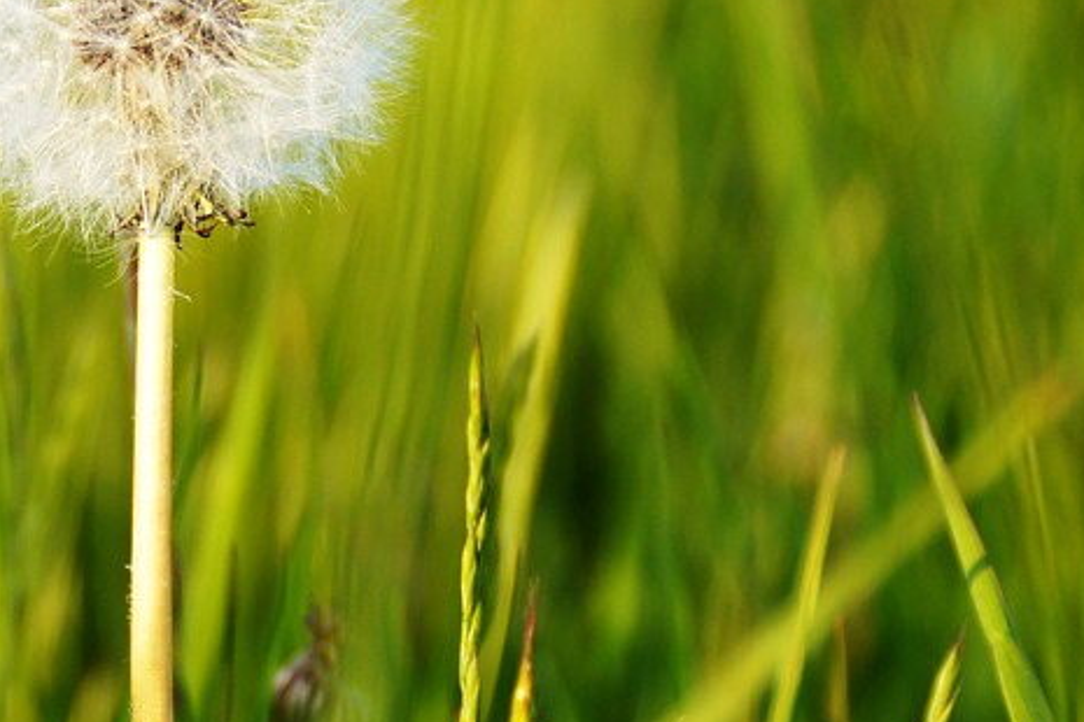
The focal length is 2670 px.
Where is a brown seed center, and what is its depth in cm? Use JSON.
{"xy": [157, 17], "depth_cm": 23.2}
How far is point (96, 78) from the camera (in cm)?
23.2
